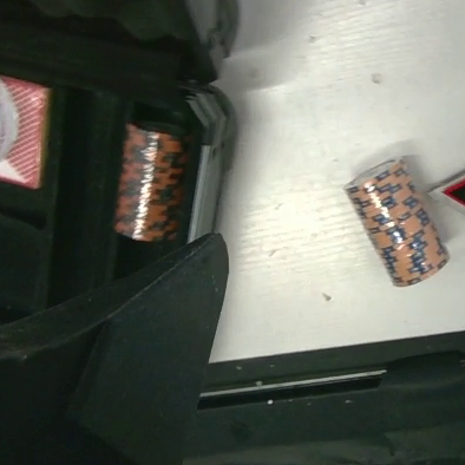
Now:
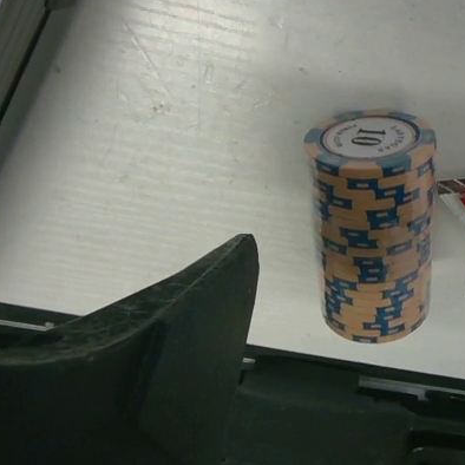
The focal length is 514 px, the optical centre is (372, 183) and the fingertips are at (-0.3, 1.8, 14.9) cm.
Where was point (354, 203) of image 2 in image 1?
[372, 200]
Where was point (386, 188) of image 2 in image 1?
[381, 186]
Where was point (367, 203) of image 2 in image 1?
[377, 197]
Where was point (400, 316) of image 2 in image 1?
[426, 259]
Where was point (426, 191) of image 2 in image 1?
[406, 184]
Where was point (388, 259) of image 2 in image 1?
[401, 224]
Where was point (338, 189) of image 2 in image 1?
[361, 197]
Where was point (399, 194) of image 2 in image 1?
[390, 188]
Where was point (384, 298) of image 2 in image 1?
[410, 248]
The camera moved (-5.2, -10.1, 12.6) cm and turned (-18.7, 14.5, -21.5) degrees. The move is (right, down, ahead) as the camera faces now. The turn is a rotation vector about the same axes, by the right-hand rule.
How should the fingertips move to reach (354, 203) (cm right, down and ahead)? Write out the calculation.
In image 1: (372, 200)
Lens distortion: small
Corrected for the turn = (372, 200) rotated by (18.7, -14.5, 21.5) degrees = (265, 1)
Parallax in y = 1 - 203 = -202 px
Pixels from centre = 1 - 183 = -182 px
Depth = (focal length * move down - pixels from centre * move ahead) / parallax = (514 * (-10.1) - (-182) * 12.6) / (-202) = (-5191.4 - (-2293.2)) / (-202) = -2898.2 / (-202) = 14.3 cm
Right of the camera = (x - centre x) * depth / focal length = (354 - 372) * 14.3 / 514 = -0.5 cm
Down from the camera = (y - centre y) * depth / focal length = (203 - 183) * 14.3 / 514 = 0.6 cm
From the fingertips = (right, down, depth) - fingertips = (-0.5, 0.6, 14.3) - (-0.3, 1.8, 14.9) = (-0.2, -1.2, -0.6) cm
Is that point where the fingertips would close? maybe
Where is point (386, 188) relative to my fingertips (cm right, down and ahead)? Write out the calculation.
In image 1: (381, 186)
Lens distortion: small
Corrected for the turn = (381, 186) rotated by (18.7, -14.5, 21.5) degrees = (279, -9)
Parallax in y = -9 - 188 = -197 px
Pixels from centre = -9 - 183 = -192 px
Depth = (focal length * move down - pixels from centre * move ahead) / parallax = (514 * (-10.1) - (-192) * 12.6) / (-197) = (-5191.4 - (-2419.2)) / (-197) = -2772.2 / (-197) = 14.1 cm
Right of the camera = (x - centre x) * depth / focal length = (386 - 372) * 14.1 / 514 = 0.4 cm
Down from the camera = (y - centre y) * depth / focal length = (188 - 183) * 14.1 / 514 = 0.1 cm
From the fingertips = (right, down, depth) - fingertips = (0.4, 0.1, 14.1) - (-0.3, 1.8, 14.9) = (0.7, -1.7, -0.8) cm
Is that point where the fingertips would close? maybe
